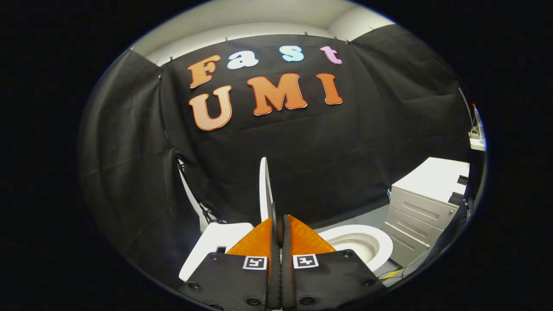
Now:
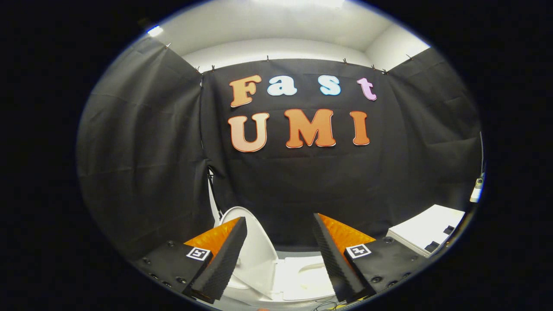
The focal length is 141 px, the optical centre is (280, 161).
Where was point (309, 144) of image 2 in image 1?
[279, 108]
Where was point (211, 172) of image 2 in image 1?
[180, 161]
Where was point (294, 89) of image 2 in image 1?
[255, 60]
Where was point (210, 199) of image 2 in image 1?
[187, 192]
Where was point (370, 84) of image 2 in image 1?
[334, 51]
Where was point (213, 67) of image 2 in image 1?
[171, 58]
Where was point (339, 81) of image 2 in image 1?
[302, 49]
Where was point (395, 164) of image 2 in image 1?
[374, 123]
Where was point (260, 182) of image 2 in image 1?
[234, 160]
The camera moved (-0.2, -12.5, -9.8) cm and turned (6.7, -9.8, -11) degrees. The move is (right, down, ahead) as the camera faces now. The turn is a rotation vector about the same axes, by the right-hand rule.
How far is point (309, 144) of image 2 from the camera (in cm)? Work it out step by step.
Same point in image 1: (279, 108)
Lens distortion: too large to triangulate
Depth ≈ 96.6 cm
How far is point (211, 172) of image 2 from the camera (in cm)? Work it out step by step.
Same point in image 1: (180, 161)
Lens distortion: too large to triangulate
Depth ≈ 109.1 cm
